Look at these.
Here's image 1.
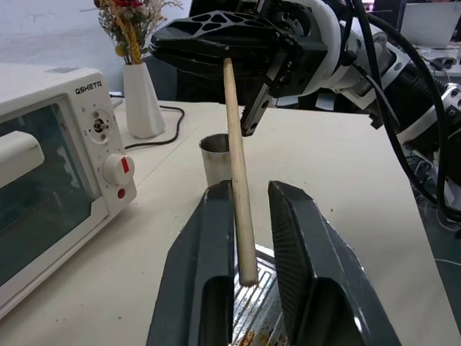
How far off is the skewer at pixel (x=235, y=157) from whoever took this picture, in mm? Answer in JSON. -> {"result_mm": 103}
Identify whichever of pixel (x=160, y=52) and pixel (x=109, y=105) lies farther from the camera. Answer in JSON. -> {"result": "pixel (x=109, y=105)"}
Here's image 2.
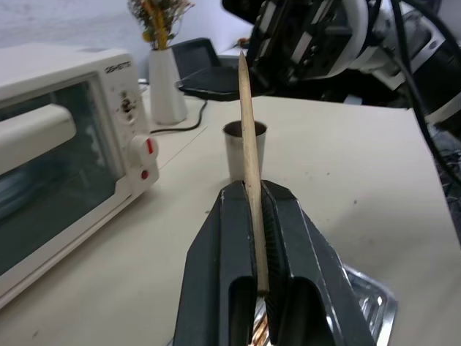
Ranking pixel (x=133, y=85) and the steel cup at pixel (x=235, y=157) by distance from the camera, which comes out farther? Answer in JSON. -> {"result": "steel cup at pixel (x=235, y=157)"}
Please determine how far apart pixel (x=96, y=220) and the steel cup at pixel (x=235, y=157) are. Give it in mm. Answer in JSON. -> {"result_mm": 190}
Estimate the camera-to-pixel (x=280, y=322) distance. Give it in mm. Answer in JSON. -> {"result_mm": 65}
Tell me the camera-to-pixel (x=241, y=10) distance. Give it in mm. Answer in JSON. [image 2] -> {"result_mm": 224}
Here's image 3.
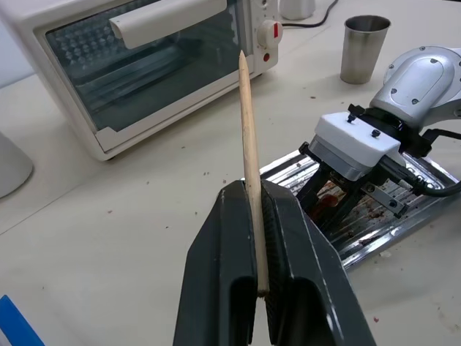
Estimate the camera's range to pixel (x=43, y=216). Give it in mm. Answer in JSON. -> {"result_mm": 364}
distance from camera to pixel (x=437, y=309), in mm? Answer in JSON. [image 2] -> {"result_mm": 250}
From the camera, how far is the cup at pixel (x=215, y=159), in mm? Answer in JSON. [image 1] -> {"result_mm": 389}
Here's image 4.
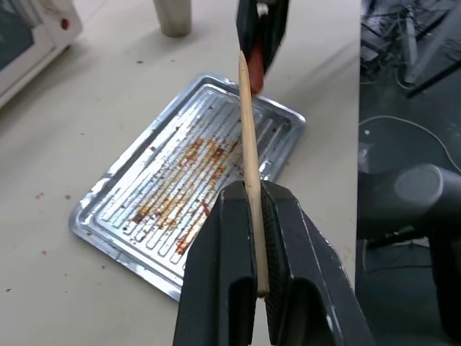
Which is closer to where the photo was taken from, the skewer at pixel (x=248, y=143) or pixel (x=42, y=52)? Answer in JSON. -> {"result": "skewer at pixel (x=248, y=143)"}
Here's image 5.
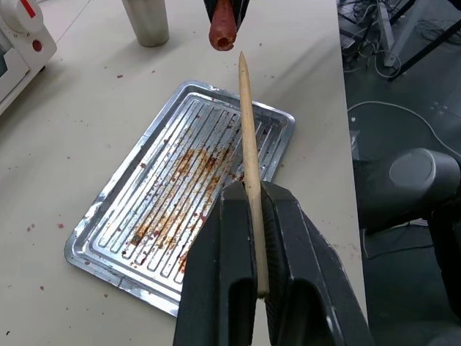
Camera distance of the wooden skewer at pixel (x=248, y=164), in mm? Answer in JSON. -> {"result_mm": 100}
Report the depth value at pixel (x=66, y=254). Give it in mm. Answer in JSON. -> {"result_mm": 241}
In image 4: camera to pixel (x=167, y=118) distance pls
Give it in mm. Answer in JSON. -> {"result_mm": 312}
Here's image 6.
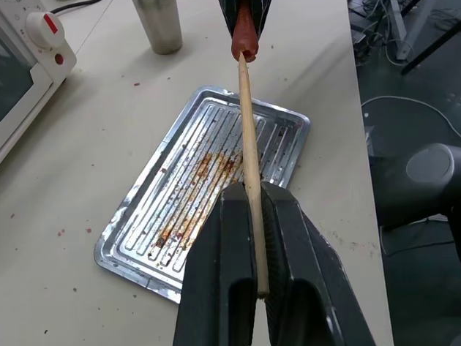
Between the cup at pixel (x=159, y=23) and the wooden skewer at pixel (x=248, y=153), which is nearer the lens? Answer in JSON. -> {"result": "wooden skewer"}
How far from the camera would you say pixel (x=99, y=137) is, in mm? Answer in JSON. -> {"result_mm": 348}
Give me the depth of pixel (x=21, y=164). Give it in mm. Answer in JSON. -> {"result_mm": 341}
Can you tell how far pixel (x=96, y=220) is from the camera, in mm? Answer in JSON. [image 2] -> {"result_mm": 321}
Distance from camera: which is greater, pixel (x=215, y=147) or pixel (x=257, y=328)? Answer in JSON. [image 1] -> {"result": "pixel (x=215, y=147)"}
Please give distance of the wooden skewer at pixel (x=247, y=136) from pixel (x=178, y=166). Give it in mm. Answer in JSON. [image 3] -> {"result_mm": 284}
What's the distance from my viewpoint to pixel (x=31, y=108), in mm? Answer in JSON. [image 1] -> {"result_mm": 239}
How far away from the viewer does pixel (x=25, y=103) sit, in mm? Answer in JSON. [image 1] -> {"result_mm": 231}
